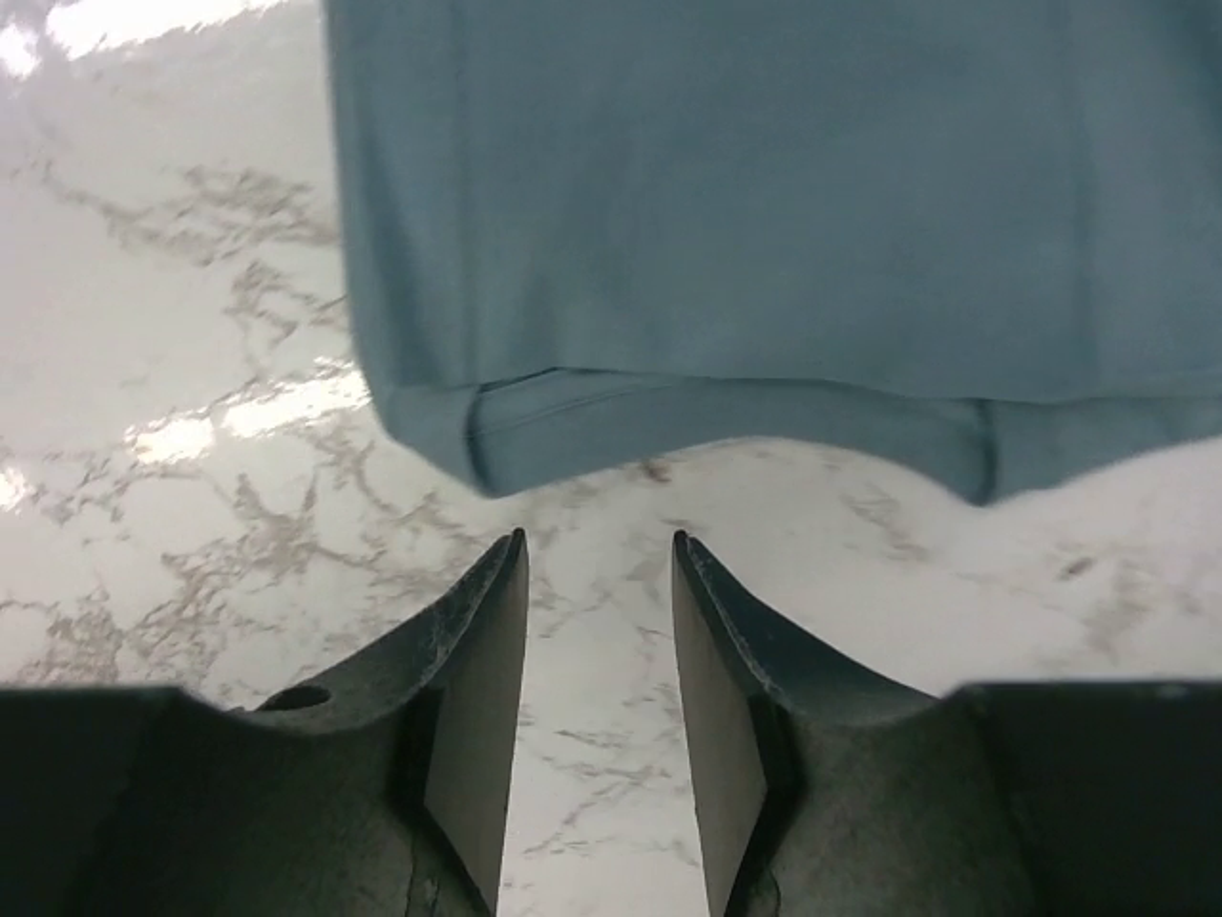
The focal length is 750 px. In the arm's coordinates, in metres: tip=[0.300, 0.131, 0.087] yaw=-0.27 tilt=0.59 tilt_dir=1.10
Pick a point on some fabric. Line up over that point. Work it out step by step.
Fabric: at (913, 234)
Where the gripper would land: (570, 472)
Error right in the image ≈ 0.097 m
Error up in the image ≈ 0.064 m
Image right, in the arm's axes = (cos(yaw), sin(yaw)) = (cos(-0.27), sin(-0.27)) = (0.964, -0.267)
Image up, in the arm's axes = (-sin(yaw), cos(yaw)) = (0.267, 0.964)
Move = error right · image right + error up · image up = 0.097 · (0.964, -0.267) + 0.064 · (0.267, 0.964) = (0.111, 0.036) m
Target = tip + move = (0.300, 0.131) + (0.111, 0.036) = (0.411, 0.167) m
Length of the move = √(0.111² + 0.036²) = 0.117 m
Already lined up (within 0.02 m)? 0.117 ≥ 0.02, so no
